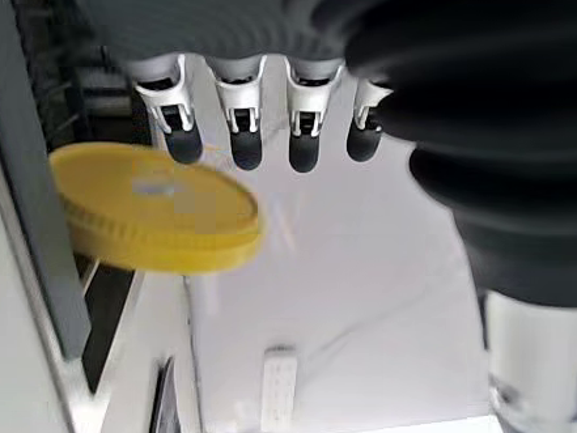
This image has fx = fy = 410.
How far back from the lens is the point at (x=224, y=4)? [mm] Roughly is fine. Reply in plain English.
Somewhere near 74 mm.
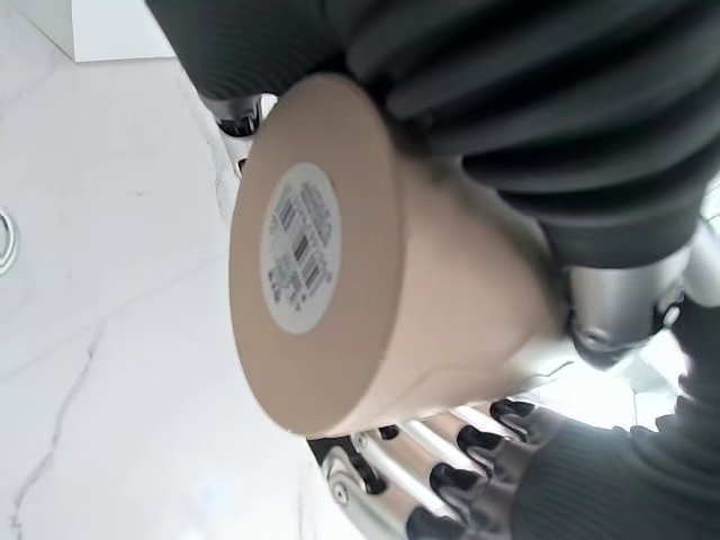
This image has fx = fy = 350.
How far back from the lens is the point at (x=228, y=53)? [mm] Roughly is fine. Reply in plain English.
Somewhere near 73 mm.
